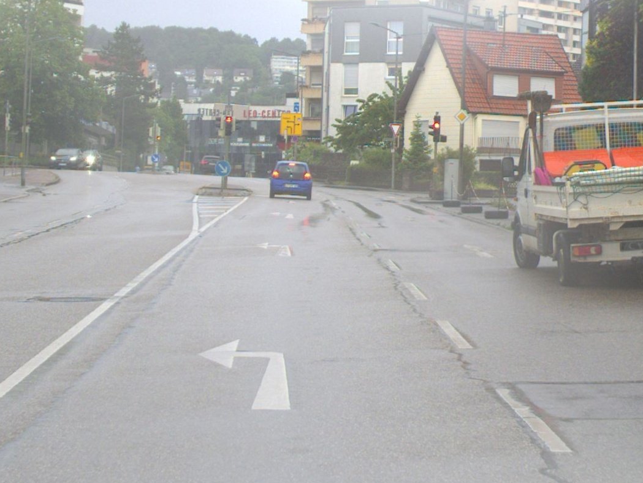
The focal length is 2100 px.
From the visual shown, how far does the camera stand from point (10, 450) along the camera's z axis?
11.3 m

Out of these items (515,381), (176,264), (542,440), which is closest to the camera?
(542,440)

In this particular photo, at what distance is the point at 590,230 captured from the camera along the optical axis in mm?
25985

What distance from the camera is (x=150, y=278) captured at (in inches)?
1028

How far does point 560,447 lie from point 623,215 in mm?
12950

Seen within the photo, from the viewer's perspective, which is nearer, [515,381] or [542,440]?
[542,440]

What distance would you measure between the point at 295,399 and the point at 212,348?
3214 millimetres

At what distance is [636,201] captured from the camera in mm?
24148

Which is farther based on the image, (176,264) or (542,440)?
(176,264)

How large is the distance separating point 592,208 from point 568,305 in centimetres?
223

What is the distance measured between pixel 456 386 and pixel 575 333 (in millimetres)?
4663

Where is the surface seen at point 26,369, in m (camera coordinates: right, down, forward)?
(-2.12, 0.91, 15.08)

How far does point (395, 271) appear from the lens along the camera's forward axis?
28.2 m

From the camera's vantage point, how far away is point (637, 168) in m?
27.0

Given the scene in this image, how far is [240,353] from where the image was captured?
54.6ft

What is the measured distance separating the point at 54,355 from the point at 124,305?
5168 millimetres

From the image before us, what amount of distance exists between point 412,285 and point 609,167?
9.67 ft

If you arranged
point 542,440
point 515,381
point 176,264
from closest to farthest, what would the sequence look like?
point 542,440, point 515,381, point 176,264

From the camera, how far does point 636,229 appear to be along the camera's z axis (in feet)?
80.0

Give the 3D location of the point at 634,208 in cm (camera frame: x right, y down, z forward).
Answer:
(360, -37, 2413)

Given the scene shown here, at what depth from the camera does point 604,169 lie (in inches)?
1028

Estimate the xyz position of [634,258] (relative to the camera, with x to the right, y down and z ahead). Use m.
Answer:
(3.66, 0.19, 24.59)
